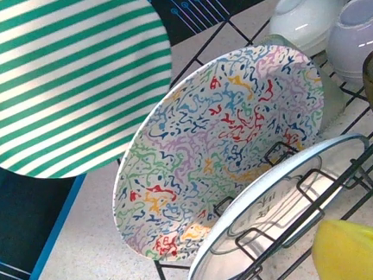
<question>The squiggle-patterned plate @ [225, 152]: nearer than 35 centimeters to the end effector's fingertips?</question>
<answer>Yes</answer>
